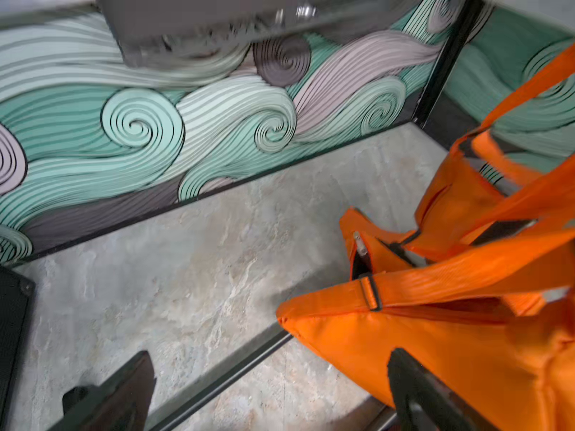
Camera-to-surface at [44, 180] range (centimetres)? 42.7
how far away is the surface at [344, 111] from the camera in this shot
I need it in centimetres. 67.1
Is the surface at [219, 329] at less than 92 cm from the camera? Reply YES or NO. YES
Depth to the surface at [128, 415], please. I need it in centimetres. 7.4
Compute the depth of the surface at [114, 297] in camera coordinates. I need it in centimetres. 44.6
What's the depth of the surface at [246, 111] in this frame (centimetres)? 53.8
